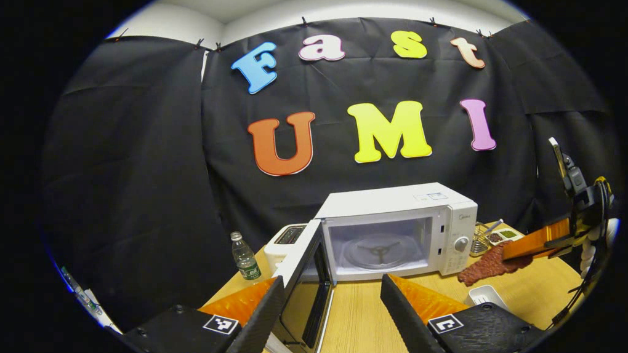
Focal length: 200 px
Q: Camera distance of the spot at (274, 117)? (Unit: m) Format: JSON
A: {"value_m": 0.808}
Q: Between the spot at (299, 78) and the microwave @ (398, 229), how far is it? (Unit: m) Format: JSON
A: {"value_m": 0.819}
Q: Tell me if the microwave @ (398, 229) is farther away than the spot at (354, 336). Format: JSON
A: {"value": true}
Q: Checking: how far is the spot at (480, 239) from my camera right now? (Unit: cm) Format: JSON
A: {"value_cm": 43.5}
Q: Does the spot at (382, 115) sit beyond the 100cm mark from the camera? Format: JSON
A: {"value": false}
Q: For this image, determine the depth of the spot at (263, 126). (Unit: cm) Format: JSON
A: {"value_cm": 81.0}
